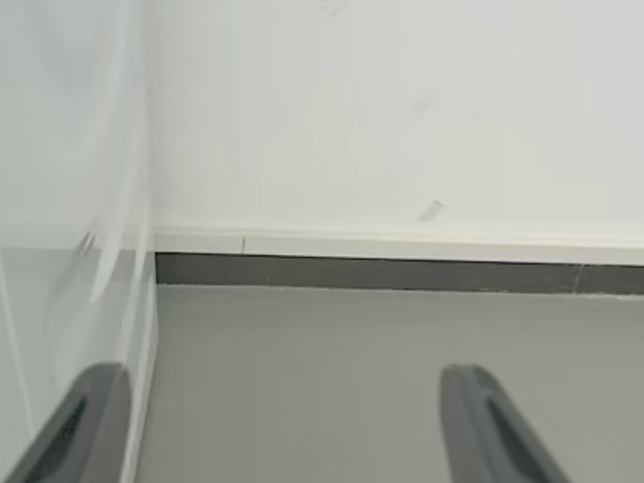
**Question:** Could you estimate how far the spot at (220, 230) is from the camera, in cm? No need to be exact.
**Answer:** Estimated at 90 centimetres.

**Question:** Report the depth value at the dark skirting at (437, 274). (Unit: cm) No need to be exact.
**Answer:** 94 centimetres or so.

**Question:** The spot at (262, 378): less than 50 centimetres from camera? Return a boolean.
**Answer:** false

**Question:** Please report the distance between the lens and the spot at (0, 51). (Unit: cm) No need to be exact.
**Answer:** 29 centimetres, roughly.

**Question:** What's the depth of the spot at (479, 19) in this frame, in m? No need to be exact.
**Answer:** Estimated at 0.82 metres.

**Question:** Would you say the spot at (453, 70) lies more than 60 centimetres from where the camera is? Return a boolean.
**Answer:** true

